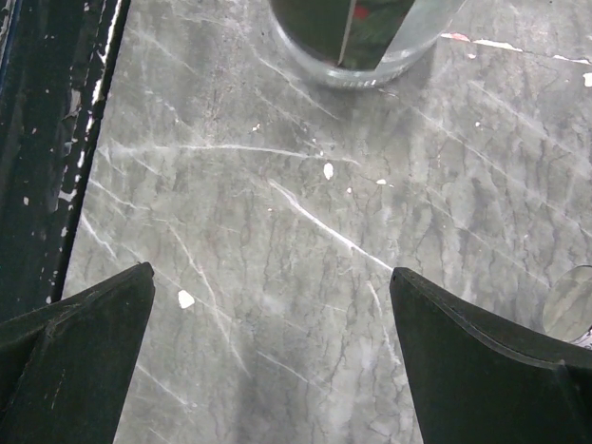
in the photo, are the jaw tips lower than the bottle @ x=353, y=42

Yes.

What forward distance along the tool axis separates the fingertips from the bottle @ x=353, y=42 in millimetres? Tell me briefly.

The bottle @ x=353, y=42: 88mm.

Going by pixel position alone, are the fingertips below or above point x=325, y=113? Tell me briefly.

In the frame, the fingertips are below point x=325, y=113.

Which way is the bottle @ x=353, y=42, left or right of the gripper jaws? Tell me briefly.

Pretty sure it's right.

